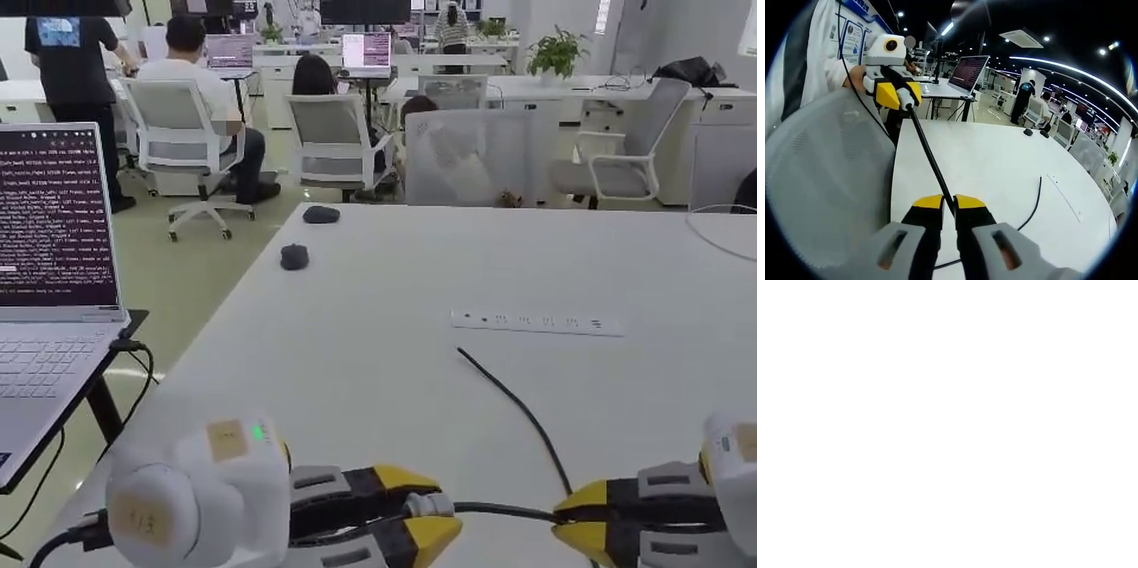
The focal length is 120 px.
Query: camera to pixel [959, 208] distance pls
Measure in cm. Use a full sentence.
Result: The depth of pixel [959, 208] is 8.5 centimeters.
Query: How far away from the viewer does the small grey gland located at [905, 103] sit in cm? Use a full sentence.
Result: The depth of the small grey gland located at [905, 103] is 14.1 centimeters.
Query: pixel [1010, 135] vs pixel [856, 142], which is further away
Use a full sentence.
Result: Given pixel [1010, 135] and pixel [856, 142], the farther one from the lens is pixel [1010, 135].
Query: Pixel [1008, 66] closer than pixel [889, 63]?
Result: no
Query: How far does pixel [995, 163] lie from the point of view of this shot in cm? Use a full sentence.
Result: The scene depth at pixel [995, 163] is 41.9 centimeters.
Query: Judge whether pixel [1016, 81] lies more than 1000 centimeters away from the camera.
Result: no
